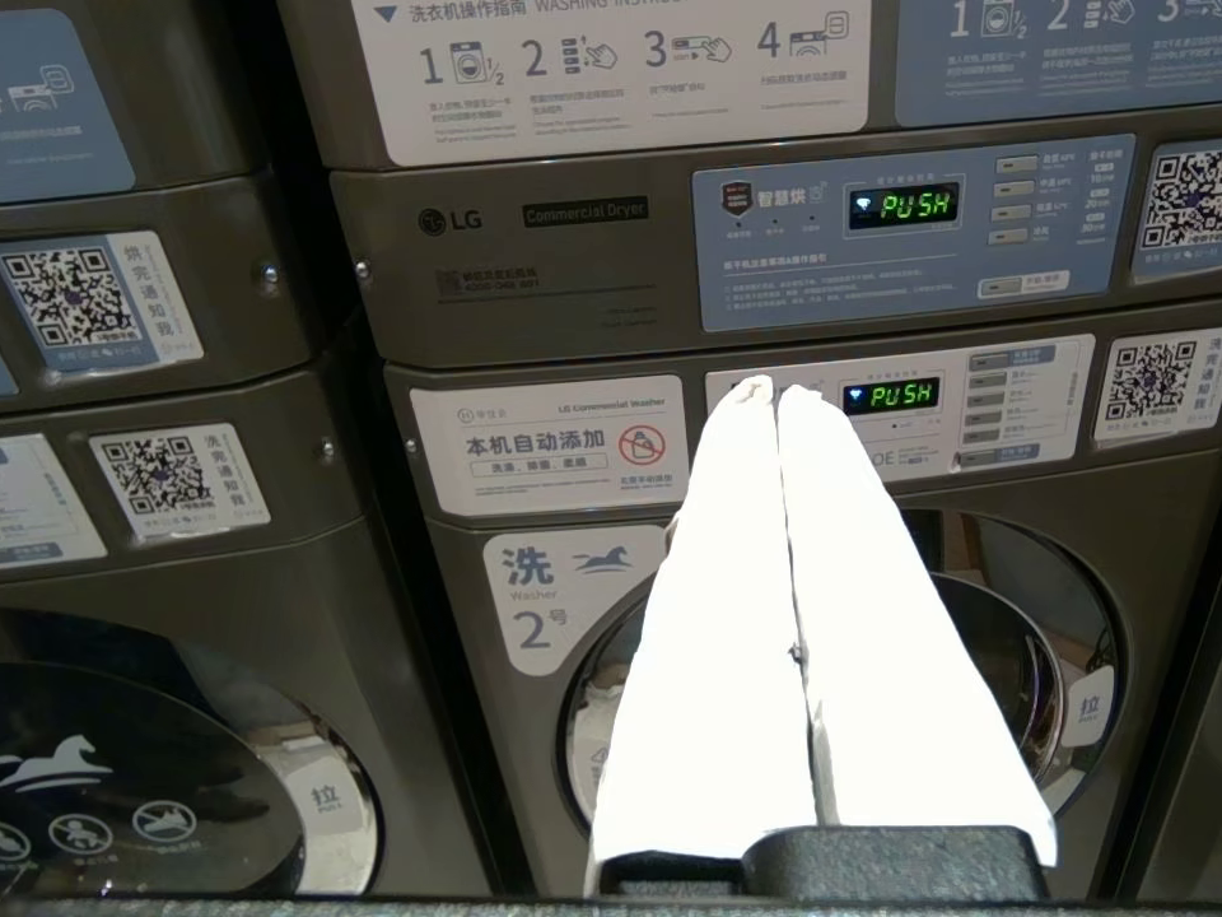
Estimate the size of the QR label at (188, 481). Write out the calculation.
Physical span ≈ 9.6 cm
Edges: (115, 490), (253, 474)
Span in pixels = sqrt((253 - 115)^2 + (490 - 474)^2) = 139 px
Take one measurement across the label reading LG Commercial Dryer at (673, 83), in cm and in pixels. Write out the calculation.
Physical span ≈ 28.6 cm
Edges: (371, 83), (867, 83)
Span in pixels = 867 - 371 = 496 px
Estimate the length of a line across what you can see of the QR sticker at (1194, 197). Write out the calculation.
Physical span ≈ 6.1 cm
Edges: (1185, 245), (1204, 150)
Span in pixels = sqrt((1204 - 1185)^2 + (245 - 150)^2) = 97 px
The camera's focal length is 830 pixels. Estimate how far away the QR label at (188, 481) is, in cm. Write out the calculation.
Depth = focal length * physical span / span in pixels = 830 * 9.6 / 139 = 57.3 cm
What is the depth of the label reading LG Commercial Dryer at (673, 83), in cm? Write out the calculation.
Depth = focal length * physical span / span in pixels = 830 * 28.6 / 496 = 47.9 cm
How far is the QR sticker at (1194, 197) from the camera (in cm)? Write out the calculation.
Depth = focal length * physical span / span in pixels = 830 * 6.1 / 97 = 52.2 cm
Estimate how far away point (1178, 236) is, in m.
0.565
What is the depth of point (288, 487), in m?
0.615
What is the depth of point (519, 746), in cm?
77.1
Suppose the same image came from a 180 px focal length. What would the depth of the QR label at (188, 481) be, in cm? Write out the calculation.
Depth = focal length * physical span / span in pixels = 180 * 9.6 / 139 = 12.4 cm
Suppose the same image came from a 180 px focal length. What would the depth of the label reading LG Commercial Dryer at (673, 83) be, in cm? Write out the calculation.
Depth = focal length * physical span / span in pixels = 180 * 28.6 / 496 = 10.4 cm
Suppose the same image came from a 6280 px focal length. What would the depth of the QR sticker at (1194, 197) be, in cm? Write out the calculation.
Depth = focal length * physical span / span in pixels = 6280 * 6.1 / 97 = 394.9 cm
